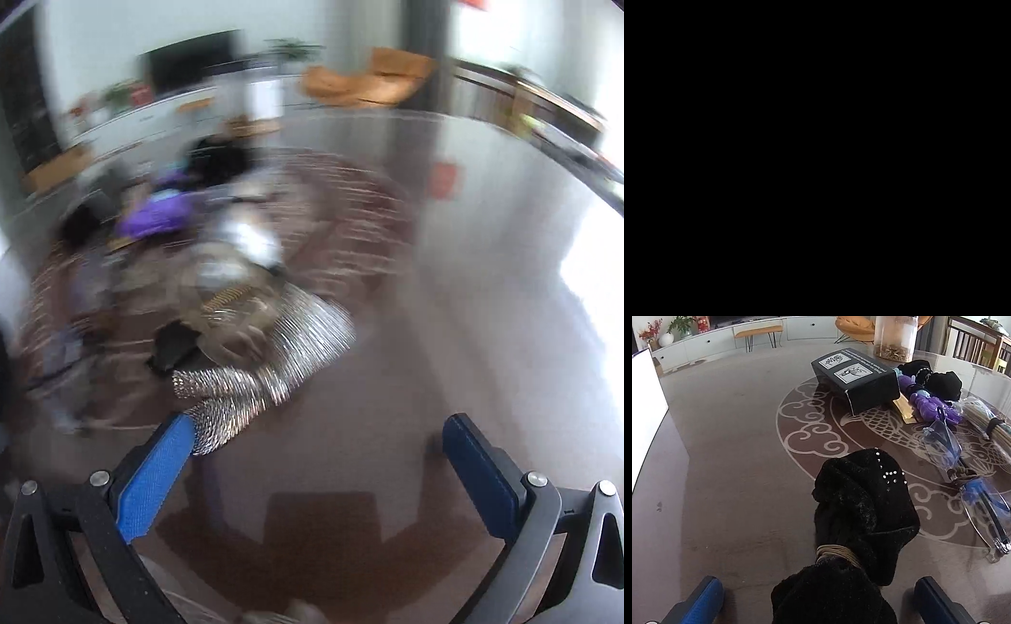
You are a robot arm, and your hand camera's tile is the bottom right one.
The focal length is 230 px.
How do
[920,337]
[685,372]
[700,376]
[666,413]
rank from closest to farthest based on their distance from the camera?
[666,413]
[700,376]
[685,372]
[920,337]

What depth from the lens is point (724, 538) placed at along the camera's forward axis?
0.13 m

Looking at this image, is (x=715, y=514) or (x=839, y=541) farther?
(x=715, y=514)

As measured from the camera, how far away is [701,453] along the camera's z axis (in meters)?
0.19

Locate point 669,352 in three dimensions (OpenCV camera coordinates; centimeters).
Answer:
(-183.8, -158.5, 209.9)

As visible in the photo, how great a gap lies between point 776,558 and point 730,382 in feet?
0.98

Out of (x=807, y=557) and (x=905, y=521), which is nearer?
(x=905, y=521)

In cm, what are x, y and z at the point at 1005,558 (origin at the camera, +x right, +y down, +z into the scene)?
(13.5, 5.5, 11.6)

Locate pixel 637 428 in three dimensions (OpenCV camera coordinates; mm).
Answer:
(-192, -55, 181)

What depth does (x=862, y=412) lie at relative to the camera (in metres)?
0.24

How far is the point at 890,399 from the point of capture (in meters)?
0.22

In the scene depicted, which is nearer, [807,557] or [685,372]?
[807,557]

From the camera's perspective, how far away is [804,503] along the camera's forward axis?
149 millimetres

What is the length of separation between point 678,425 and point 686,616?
0.24 m

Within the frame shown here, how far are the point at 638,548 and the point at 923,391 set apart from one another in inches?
12.85

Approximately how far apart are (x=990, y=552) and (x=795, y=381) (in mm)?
300

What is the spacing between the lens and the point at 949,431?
17.3 centimetres

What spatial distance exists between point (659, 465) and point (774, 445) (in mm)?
119

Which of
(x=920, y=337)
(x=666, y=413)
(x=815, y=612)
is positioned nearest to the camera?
(x=815, y=612)

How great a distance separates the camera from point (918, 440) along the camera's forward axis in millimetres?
206

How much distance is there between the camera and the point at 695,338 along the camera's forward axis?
2.11 meters

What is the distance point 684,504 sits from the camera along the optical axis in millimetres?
148

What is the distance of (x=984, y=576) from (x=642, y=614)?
223 millimetres
